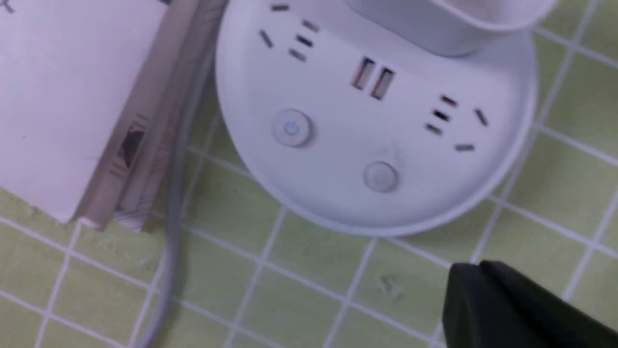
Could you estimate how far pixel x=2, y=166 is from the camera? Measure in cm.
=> 18.5 cm.
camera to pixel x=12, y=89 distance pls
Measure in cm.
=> 18.2 cm.
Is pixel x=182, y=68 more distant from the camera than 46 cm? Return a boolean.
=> False
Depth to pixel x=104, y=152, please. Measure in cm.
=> 18.4 cm.
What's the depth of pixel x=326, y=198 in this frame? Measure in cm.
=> 18.9 cm.
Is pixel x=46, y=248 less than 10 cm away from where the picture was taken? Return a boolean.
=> False
